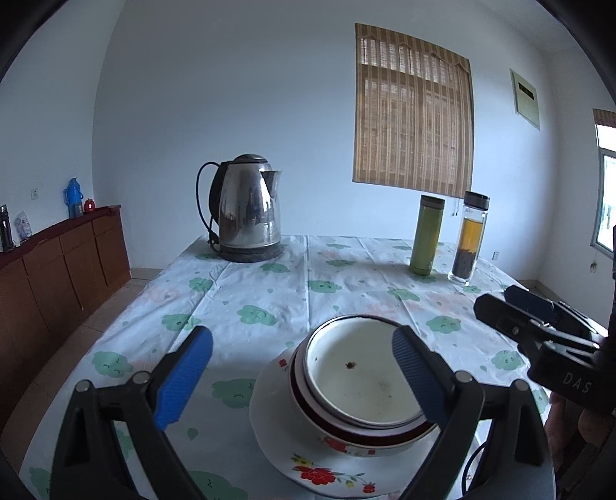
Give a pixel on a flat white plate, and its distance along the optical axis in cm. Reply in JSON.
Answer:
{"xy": [269, 419], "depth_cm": 15.3}

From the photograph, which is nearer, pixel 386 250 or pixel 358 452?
pixel 358 452

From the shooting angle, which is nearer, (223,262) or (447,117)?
(223,262)

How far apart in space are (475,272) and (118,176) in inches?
103.61

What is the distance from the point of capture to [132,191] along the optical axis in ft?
5.571

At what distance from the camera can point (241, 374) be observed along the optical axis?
0.242 meters

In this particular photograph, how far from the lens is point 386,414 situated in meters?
0.144

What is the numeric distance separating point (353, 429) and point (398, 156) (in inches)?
77.89

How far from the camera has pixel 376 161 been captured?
1.690m

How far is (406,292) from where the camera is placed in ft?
1.388

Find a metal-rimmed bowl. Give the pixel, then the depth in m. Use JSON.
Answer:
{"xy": [358, 374], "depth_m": 0.179}

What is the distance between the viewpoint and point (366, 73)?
139.0cm

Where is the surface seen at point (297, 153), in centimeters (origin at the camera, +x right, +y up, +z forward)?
(-3.1, 81.9, 162.2)

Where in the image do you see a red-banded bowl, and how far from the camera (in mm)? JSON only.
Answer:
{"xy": [308, 400], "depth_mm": 128}

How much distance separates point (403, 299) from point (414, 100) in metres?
1.927

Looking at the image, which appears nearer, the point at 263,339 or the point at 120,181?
the point at 263,339

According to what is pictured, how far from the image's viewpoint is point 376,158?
1.678 meters

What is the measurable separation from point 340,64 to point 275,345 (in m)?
1.983

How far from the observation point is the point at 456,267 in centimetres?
47.5

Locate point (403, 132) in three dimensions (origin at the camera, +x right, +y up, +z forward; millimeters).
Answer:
(834, 1068, 1580)
